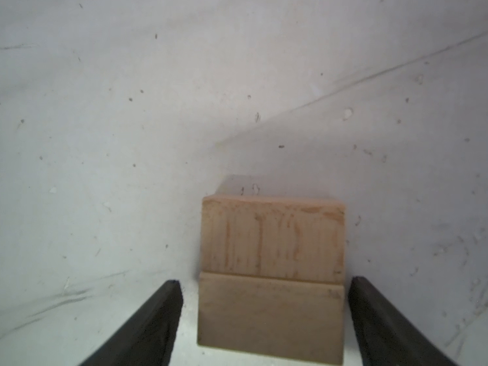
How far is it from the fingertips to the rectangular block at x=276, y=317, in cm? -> Roughly 1 centimetre.
